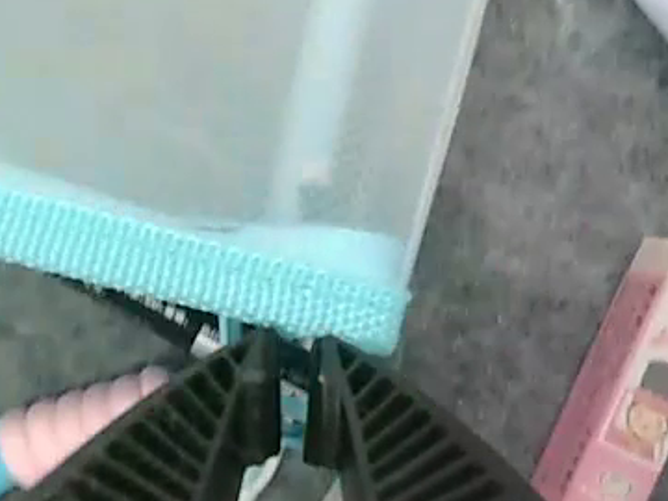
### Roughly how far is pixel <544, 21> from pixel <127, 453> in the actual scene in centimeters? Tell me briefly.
The straight-line distance between pixel <544, 21> and pixel <127, 453> is 11.7 centimetres.

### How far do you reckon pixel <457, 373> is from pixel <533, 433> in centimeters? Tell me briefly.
Between pixel <457, 373> and pixel <533, 433>, the distance is 2.0 centimetres.

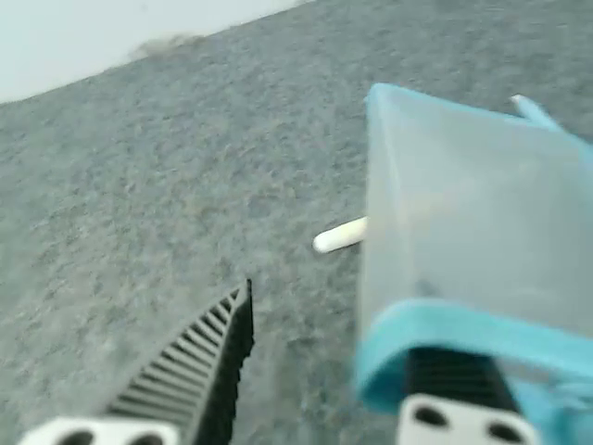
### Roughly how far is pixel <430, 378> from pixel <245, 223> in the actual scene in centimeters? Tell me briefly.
The straight-line distance between pixel <430, 378> and pixel <245, 223> is 17.0 centimetres.

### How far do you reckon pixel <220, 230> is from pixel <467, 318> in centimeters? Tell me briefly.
Between pixel <220, 230> and pixel <467, 318>, the distance is 16.5 centimetres.

